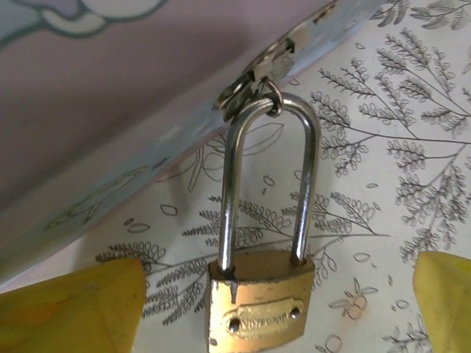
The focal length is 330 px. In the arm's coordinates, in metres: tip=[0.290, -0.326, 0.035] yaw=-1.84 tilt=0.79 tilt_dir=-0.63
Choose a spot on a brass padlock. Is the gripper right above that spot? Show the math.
Brass padlock: at (259, 291)
Going straight down, the gripper lands at: (279, 271)
Offset right in the image ≈ -0.006 m
Offset up in the image ≈ -0.005 m
Image right, in the arm's axes = (cos(yaw), sin(yaw)) = (cos(-1.84), sin(-1.84)) = (-0.266, -0.964)
Image up, in the arm's axes = (-sin(yaw), cos(yaw)) = (0.964, -0.266)
Move = offset right × image right + offset up × image up = -0.006 × (-0.266, -0.964) + (-0.005) × (0.964, -0.266) = (-0.003, 0.007) m
Goal = tip + move = (0.290, -0.326) + (-0.003, 0.007) = (0.287, -0.319) m
Length of the move = √((-0.003)² + 0.007²) = 0.008 m
Lined up (within 0.02 m)? 0.008 < 0.02, so yes
